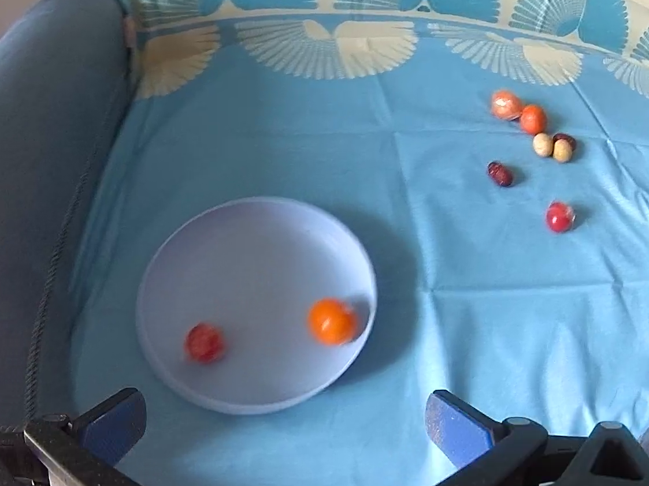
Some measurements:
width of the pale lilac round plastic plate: 8.0 inches.
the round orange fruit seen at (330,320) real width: 1.6 inches.
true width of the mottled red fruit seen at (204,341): 1.3 inches.
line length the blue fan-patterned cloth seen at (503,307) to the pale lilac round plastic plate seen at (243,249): 9.6 inches.
